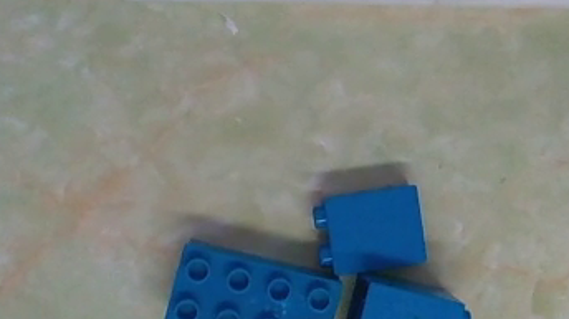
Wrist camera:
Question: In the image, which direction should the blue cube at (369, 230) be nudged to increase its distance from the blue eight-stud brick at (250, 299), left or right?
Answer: Right

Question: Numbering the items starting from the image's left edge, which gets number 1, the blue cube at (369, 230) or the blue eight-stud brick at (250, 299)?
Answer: The blue eight-stud brick

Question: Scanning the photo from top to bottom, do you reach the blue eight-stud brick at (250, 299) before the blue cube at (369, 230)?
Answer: No

